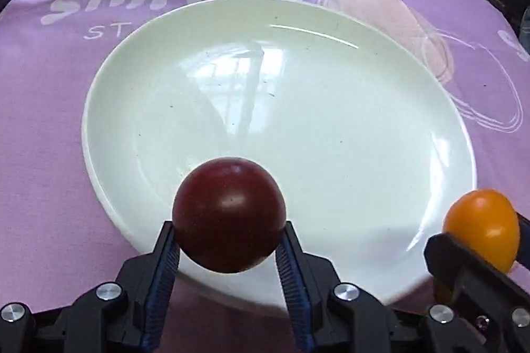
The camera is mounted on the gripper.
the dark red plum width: 3.8 cm
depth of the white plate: 22.9 cm
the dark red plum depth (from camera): 9.8 cm
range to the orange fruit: 8.5 cm
